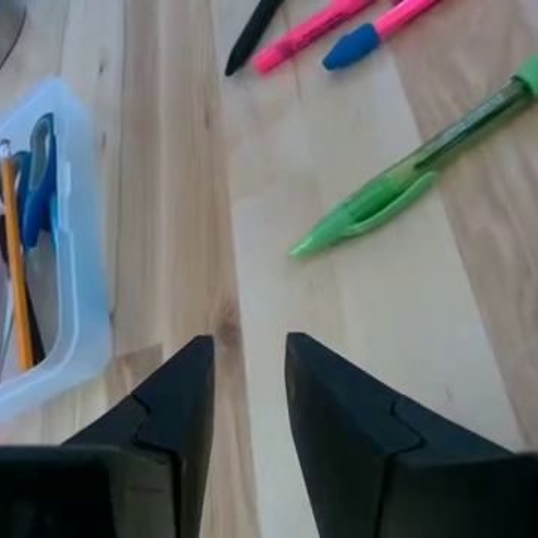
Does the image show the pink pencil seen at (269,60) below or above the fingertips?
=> above
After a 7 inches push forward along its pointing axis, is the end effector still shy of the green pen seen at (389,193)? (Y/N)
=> N
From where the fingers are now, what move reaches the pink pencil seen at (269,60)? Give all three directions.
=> 0.8 inches right, 2.9 inches up, 6.6 inches forward
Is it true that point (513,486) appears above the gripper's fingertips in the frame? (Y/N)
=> N
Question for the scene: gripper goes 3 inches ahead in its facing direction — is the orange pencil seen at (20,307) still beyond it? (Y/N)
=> Y
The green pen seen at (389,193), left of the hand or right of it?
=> right
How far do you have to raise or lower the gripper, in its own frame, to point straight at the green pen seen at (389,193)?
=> 0.9 inches up
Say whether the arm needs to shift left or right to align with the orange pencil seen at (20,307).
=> left
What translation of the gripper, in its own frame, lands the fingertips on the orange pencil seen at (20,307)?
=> 4.7 inches left, 2.2 inches down, 6.2 inches forward
